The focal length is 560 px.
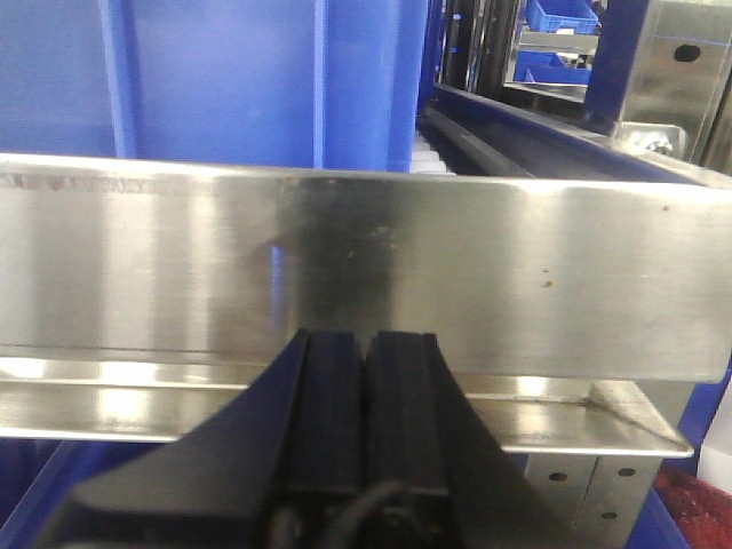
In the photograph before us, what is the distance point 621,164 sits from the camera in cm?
24.5

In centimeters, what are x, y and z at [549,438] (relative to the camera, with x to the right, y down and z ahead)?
(7.6, 7.3, 22.0)

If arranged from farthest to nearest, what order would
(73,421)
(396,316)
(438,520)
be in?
(73,421), (396,316), (438,520)

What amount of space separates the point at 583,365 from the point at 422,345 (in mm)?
96

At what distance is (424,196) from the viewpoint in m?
0.159

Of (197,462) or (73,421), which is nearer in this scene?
(197,462)

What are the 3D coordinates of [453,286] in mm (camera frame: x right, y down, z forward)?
(28, 10, 158)

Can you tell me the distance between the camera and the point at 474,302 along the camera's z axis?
16.4 centimetres

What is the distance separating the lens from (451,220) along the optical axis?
6.34 inches

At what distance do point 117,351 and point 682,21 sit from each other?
280 millimetres

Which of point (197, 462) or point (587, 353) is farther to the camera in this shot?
point (587, 353)

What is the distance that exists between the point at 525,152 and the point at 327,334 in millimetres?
247

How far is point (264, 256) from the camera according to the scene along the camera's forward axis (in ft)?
0.491

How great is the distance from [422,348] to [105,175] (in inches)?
4.22

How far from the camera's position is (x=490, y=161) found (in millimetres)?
373

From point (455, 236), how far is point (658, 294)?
79 mm

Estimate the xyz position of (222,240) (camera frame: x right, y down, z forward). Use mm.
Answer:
(-37, -2, 159)

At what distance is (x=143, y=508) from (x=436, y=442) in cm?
4.0

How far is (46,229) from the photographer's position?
17.4 centimetres

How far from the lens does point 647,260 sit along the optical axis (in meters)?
0.184

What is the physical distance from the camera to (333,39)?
16.7 centimetres

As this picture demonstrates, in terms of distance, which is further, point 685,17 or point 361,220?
point 685,17

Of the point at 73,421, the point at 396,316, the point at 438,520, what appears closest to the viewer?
the point at 438,520
